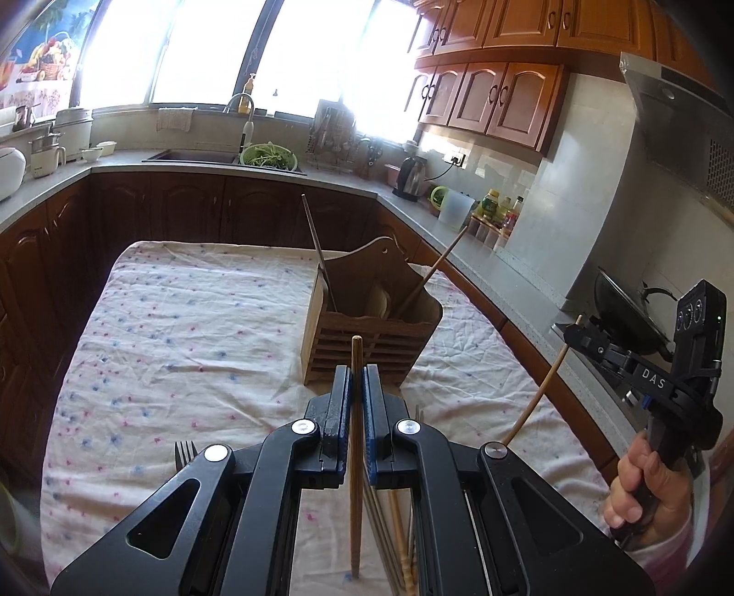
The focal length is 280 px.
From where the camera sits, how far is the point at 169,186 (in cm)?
97.0

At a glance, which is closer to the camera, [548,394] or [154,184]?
[548,394]

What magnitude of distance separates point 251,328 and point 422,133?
2.112 m

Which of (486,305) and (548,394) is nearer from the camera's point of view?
(548,394)

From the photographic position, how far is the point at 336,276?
0.336 meters

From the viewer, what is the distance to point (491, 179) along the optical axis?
129.2 centimetres

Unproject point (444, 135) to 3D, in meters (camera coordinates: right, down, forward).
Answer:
(0.621, -1.127, 1.614)

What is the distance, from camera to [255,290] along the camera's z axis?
478mm

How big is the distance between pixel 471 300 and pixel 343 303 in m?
0.541

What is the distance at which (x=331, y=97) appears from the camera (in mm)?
1548

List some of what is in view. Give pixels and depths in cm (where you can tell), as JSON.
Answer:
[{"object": "wok", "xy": [623, 316]}, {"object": "kettle", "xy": [413, 181], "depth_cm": 138.4}, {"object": "dark stick", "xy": [320, 257], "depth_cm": 31.7}, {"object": "white flowered cloth", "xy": [183, 329], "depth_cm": 35.0}, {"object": "green bowl", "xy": [269, 156], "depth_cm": 128.6}, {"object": "wooden chopstick", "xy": [432, 271], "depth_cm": 36.5}]

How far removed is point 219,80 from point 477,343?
200.9cm

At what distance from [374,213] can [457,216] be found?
416mm

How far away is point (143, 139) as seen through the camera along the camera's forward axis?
113.9 centimetres

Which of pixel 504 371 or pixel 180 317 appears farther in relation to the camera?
pixel 504 371

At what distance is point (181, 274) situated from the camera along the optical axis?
447mm

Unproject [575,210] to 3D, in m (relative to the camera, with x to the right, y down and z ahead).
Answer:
(0.747, -0.304, 0.698)

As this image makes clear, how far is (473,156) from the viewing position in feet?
4.634
